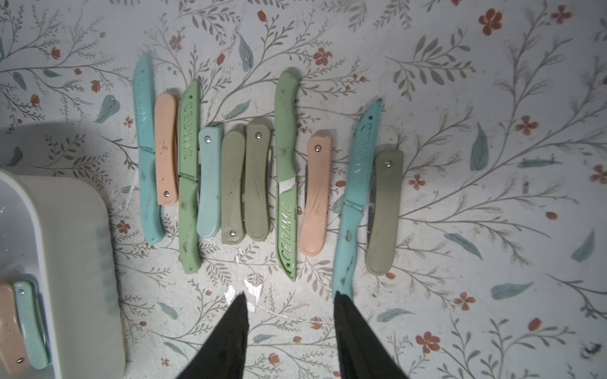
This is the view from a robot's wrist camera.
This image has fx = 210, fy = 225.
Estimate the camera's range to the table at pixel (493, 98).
16.8 cm.
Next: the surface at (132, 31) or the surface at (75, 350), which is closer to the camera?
The surface at (75, 350).
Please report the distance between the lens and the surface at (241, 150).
19.2 cm.
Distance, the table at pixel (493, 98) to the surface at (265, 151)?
18.8 cm.
